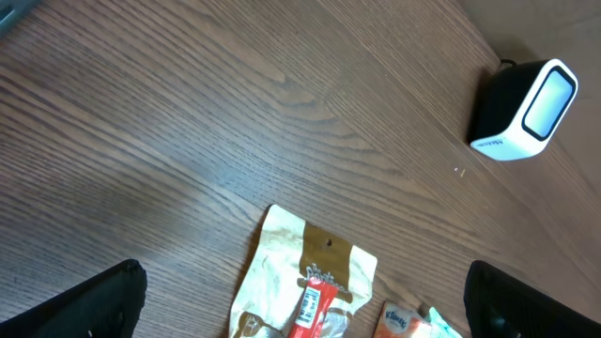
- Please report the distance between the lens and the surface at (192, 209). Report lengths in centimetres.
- The camera is 25.5 centimetres from the surface at (192, 209).
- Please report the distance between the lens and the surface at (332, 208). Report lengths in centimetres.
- The camera is 32.3 centimetres from the surface at (332, 208).
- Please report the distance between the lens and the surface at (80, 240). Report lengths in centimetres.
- The camera is 21.8 centimetres from the surface at (80, 240).
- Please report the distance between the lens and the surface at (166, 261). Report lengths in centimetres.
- The camera is 24.6 centimetres from the surface at (166, 261).
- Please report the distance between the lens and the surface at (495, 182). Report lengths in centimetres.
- The camera is 46.9 centimetres from the surface at (495, 182).
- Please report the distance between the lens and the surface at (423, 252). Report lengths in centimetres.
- The camera is 39.3 centimetres from the surface at (423, 252).
